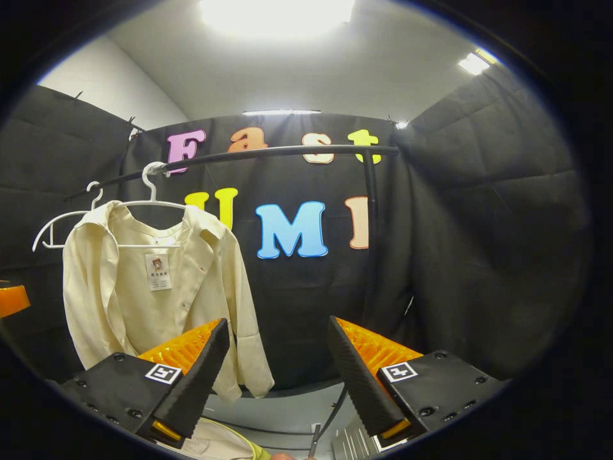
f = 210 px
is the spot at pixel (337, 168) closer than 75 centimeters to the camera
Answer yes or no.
no
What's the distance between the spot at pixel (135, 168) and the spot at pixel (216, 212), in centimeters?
71.3 centimeters
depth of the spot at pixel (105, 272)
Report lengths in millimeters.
188 millimeters
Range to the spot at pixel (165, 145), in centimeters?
98.0 centimeters
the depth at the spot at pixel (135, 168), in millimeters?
916 millimeters
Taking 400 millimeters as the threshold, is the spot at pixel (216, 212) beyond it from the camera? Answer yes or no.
yes
